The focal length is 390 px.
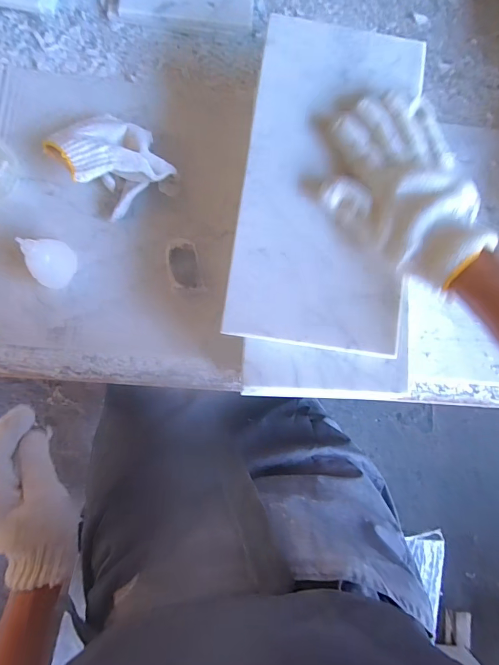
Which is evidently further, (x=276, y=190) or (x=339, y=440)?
(x=339, y=440)

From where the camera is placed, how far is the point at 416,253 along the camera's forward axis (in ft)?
1.013

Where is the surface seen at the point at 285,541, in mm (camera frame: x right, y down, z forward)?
(32, 185, 346)

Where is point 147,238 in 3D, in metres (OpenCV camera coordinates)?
(-0.109, -0.100, 0.418)

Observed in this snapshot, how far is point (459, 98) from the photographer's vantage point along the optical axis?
48.3cm

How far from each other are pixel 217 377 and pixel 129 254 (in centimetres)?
16.1

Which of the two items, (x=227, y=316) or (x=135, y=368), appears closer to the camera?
(x=227, y=316)

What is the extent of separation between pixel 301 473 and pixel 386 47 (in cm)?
44.8

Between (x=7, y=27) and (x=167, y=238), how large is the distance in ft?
1.053

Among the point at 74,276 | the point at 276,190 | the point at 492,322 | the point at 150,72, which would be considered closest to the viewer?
the point at 492,322

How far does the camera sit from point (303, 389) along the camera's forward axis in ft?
1.141

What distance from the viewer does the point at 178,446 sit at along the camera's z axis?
0.466m

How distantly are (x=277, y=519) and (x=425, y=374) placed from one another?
0.731ft

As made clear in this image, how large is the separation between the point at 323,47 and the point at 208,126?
14.5 cm

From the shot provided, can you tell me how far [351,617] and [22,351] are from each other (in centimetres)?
37.8

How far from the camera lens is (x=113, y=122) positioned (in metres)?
0.405

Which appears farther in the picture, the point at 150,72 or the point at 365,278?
the point at 150,72

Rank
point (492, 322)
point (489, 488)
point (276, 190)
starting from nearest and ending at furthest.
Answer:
point (492, 322), point (276, 190), point (489, 488)

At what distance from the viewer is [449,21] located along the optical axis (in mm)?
500

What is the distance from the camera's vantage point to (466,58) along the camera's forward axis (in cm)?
49.6

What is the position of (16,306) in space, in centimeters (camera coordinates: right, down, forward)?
(-24.2, -2.7, 40.6)

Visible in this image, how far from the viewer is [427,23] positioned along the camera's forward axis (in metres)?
0.497

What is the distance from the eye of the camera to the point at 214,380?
1.376 ft
